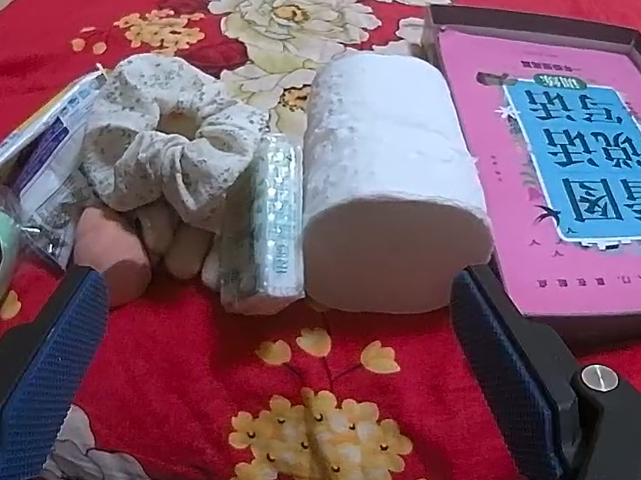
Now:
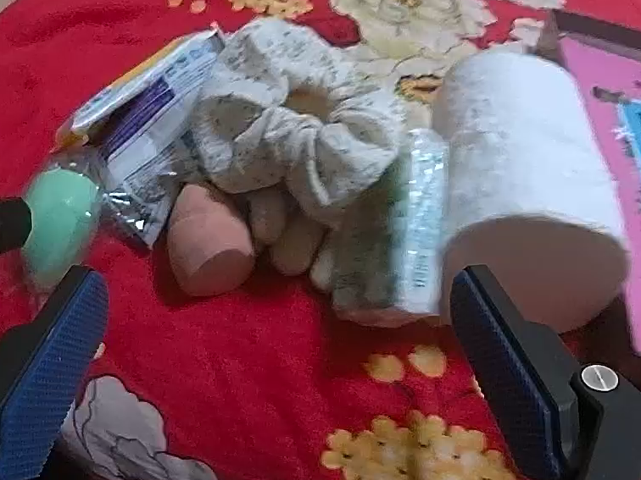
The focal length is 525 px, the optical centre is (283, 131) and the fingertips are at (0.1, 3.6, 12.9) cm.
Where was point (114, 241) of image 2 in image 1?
[32, 266]
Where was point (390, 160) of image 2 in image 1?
[245, 164]
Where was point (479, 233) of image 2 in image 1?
[328, 219]
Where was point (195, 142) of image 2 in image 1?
[87, 171]
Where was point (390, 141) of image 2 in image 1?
[246, 148]
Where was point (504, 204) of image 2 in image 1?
[347, 190]
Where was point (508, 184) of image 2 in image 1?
[352, 172]
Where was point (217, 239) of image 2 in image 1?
[112, 252]
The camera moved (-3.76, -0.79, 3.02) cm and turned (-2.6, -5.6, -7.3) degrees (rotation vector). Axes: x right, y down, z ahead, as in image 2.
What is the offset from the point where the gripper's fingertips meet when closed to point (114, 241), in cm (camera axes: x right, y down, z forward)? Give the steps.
Same point in image 1: (32, 266)
Lens distortion: too large to triangulate
Depth by eye ≈ 25.2 cm
Right of the camera ≈ -8.5 cm
Down from the camera ≈ 5.6 cm
Offset = (right, down, depth) - fingertips = (-8.5, 5.6, 25.2) - (0.1, 3.6, 12.9) = (-8.6, 2.0, 12.3) cm
Would the fingertips close on that exact spot? no
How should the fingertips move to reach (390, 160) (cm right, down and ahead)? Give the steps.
Same point in image 1: (245, 164)
Lens distortion: small
Without the rotation = (245, 164) rotated by (2.6, 5.6, 7.3) degrees = (294, 138)
Parallax in x = 294 - 390 = -96 px
Pixels from centre = 294 - 283 = 11 px
Depth = (focal length * move right - pixels from centre * move ahead) / parallax = (525 * (-3.76) - 11 * 3.02) / (-96) = (-1974 - 33.22) / (-96) = -2007.22 / (-96) = 20.9 cm
Right of the camera = (x - centre x) * depth / focal length = (390 - 283) * 20.9 / 525 = 4.3 cm
Down from the camera = (y - centre y) * depth / focal length = (160 - 131) * 20.9 / 525 = 1.2 cm
Offset = (right, down, depth) - fingertips = (4.3, 1.2, 20.9) - (0.1, 3.6, 12.9) = (4.2, -2.4, 8.0) cm
Would the fingertips close on that exact spot? no
